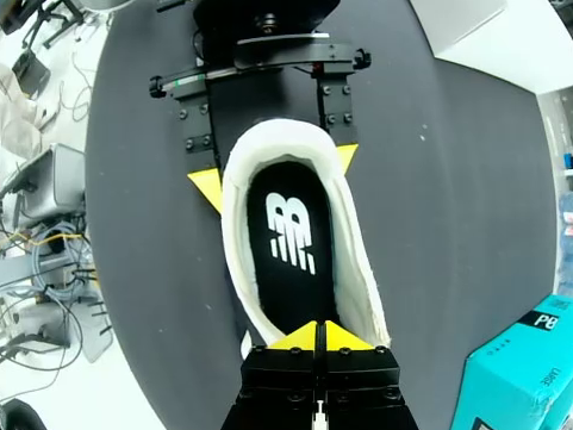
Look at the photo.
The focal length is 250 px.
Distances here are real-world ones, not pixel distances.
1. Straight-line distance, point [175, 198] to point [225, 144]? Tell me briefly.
6.3 centimetres
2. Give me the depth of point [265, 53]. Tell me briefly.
Approximately 13.1 centimetres.
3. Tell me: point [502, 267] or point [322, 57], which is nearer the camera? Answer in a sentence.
That would be point [322, 57].
